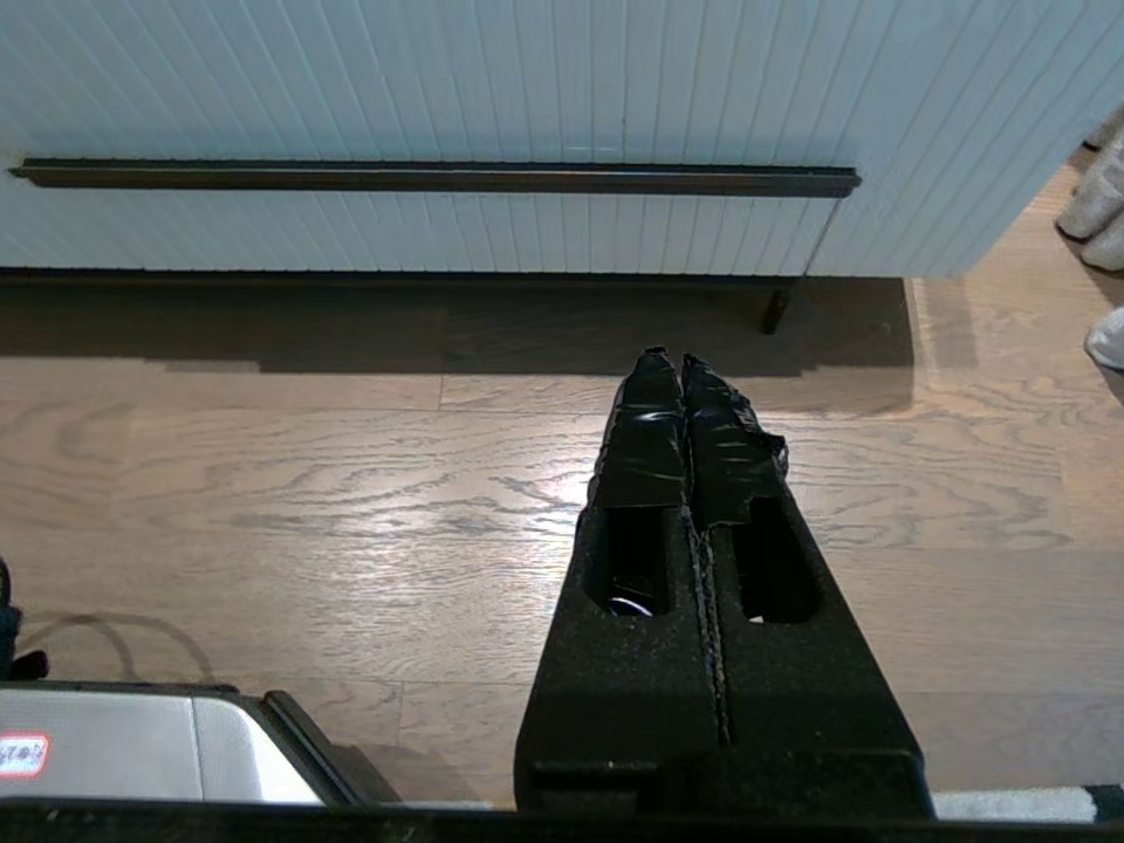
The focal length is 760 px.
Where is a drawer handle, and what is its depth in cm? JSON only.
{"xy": [434, 177], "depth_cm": 53.4}
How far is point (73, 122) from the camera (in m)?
0.499
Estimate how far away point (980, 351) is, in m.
0.785
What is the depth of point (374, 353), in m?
0.782
